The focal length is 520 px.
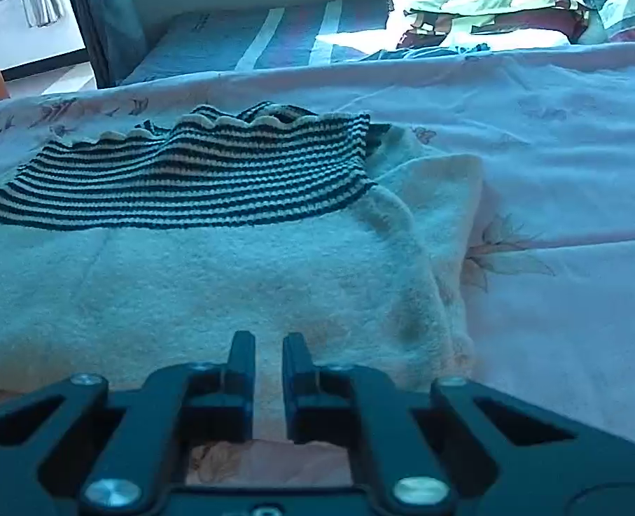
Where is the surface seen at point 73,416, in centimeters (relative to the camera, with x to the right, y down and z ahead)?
(-3.7, 2.5, 7.2)

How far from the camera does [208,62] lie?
1.417 m

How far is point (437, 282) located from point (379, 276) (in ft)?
0.098

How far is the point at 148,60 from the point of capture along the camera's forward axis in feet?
5.056

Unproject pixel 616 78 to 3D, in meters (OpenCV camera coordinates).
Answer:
(0.289, -0.163, 0.417)

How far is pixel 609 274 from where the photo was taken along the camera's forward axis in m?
0.257

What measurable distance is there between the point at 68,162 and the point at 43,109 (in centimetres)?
19.9

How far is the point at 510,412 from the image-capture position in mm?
82

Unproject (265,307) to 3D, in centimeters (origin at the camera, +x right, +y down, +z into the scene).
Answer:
(-2.5, 2.4, 25.4)

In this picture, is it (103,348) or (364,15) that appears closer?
(103,348)

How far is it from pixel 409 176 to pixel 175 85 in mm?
300

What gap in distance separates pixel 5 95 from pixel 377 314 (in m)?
2.827

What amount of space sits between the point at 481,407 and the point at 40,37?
401.3 cm

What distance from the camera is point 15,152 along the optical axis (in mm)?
486

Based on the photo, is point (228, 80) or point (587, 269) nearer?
point (587, 269)

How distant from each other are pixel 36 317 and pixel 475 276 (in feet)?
0.793

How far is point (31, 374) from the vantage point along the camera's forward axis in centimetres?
23.5

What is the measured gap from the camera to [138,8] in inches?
71.38

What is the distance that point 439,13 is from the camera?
1163 mm

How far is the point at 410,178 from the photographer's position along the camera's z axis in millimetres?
314

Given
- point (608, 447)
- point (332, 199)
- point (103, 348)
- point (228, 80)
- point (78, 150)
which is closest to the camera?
point (608, 447)

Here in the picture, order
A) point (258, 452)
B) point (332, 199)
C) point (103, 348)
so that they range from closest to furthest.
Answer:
point (258, 452)
point (103, 348)
point (332, 199)
